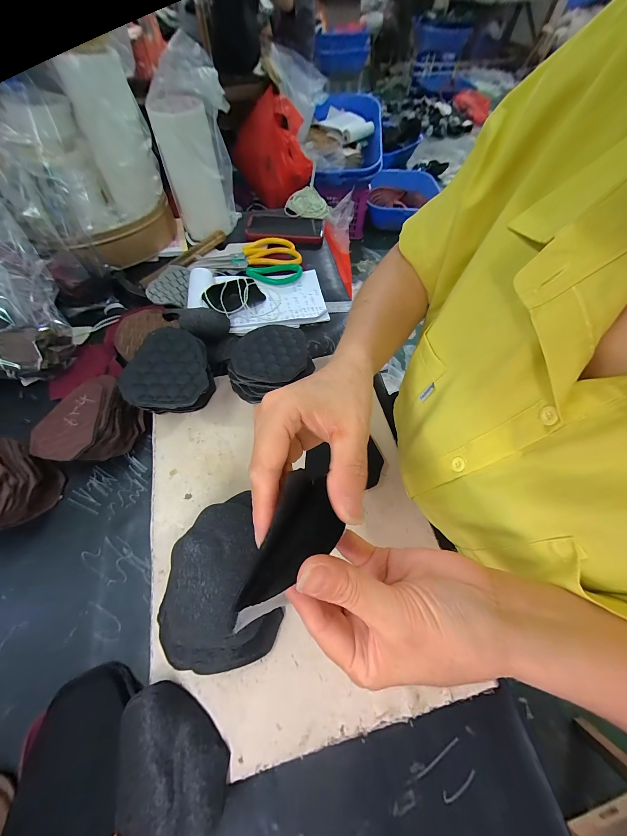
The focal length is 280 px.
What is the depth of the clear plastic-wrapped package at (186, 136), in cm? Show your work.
Edge pixels: (170, 40), (229, 235)
Actual span ≈ 35.5 cm
Span in the image = √((229 − 170)² + (235 − 40)²) = 204 px
Depth = focal length × actual span / span in the image = 280 × 35.5 / 204 = 48.7 cm
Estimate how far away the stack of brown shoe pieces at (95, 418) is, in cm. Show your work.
Edge pixels: (32, 429), (146, 428)
Actual span ≈ 14.5 cm
Span in the image = √((146 − 32)² + (429 − 428)²) = 114 px
Depth = focal length × actual span / span in the image = 280 × 14.5 / 114 = 35.6 cm
